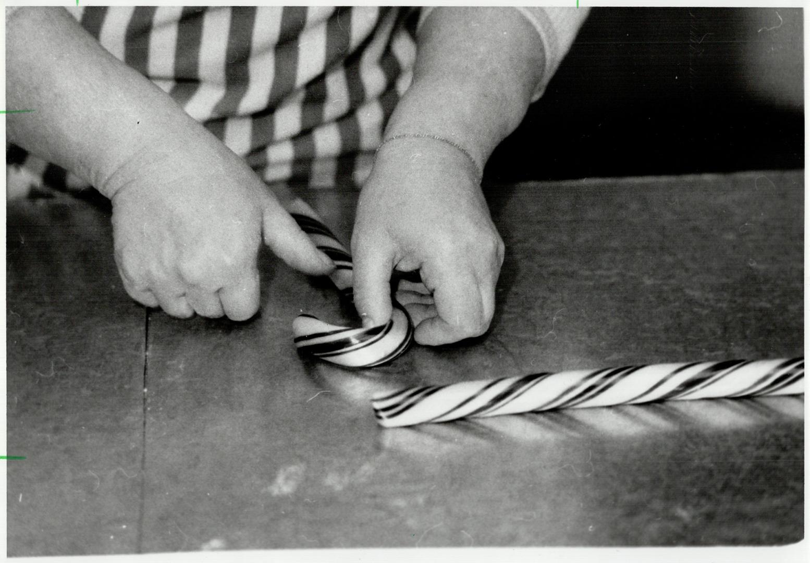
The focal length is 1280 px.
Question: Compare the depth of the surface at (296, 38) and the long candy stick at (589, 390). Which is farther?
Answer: surface at (296, 38)

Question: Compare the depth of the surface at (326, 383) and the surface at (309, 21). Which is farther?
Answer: surface at (309, 21)

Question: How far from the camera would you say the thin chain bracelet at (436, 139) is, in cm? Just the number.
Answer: 83.4

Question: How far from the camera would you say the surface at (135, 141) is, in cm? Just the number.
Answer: 78.9

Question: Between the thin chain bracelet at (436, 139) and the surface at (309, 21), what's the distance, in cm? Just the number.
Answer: 13.9

